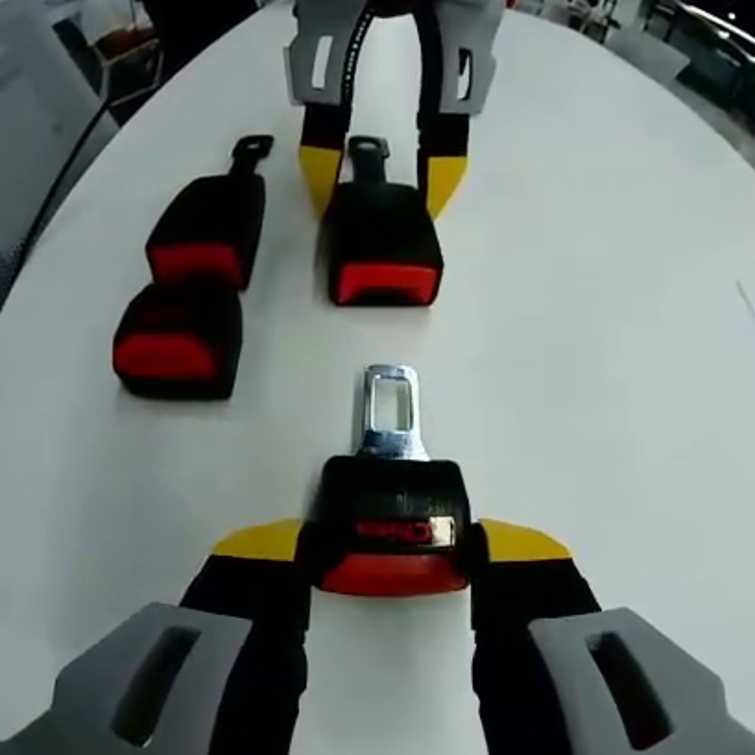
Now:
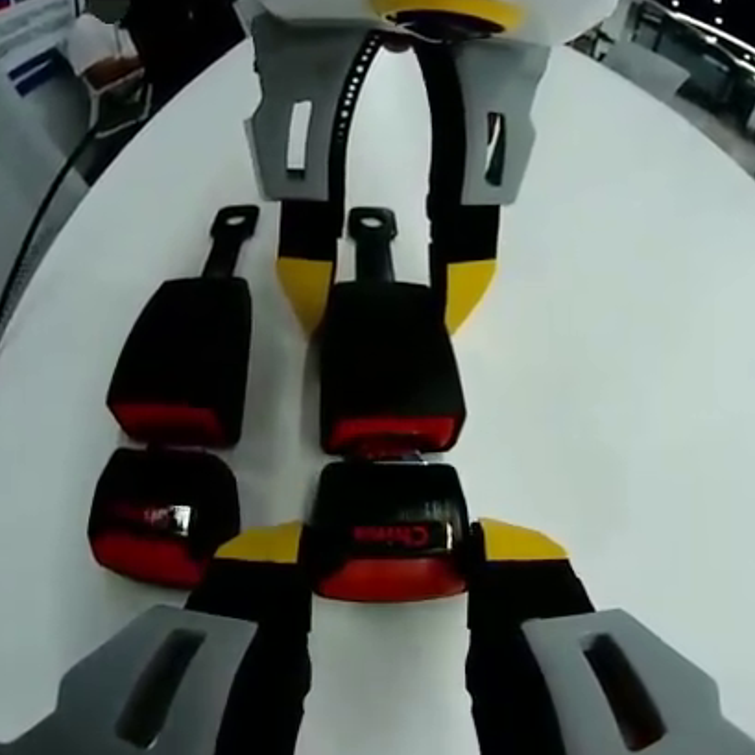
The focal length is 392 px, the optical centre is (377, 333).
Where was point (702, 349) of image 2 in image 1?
[671, 274]
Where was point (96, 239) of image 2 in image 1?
[129, 163]
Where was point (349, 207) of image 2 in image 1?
[351, 132]
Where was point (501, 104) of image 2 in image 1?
[469, 42]
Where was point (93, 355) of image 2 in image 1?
[125, 243]
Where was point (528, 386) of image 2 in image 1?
[499, 272]
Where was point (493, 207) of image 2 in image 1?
[464, 116]
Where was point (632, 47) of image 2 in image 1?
[642, 35]
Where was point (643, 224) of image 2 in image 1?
[620, 172]
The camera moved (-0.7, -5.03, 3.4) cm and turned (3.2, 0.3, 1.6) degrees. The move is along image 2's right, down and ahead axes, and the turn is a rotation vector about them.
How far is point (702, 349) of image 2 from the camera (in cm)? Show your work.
In image 1: (671, 274)
Lens distortion: too large to triangulate
Depth ≈ 20.9 cm
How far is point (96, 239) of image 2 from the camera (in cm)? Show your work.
In image 1: (129, 163)
Lens distortion: too large to triangulate
Depth ≈ 21.7 cm
